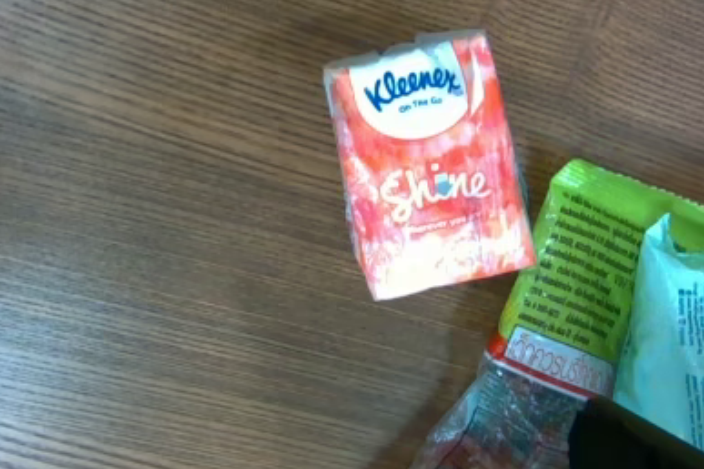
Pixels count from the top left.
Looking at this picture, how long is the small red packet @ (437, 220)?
~7 cm
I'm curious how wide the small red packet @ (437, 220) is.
~5 cm
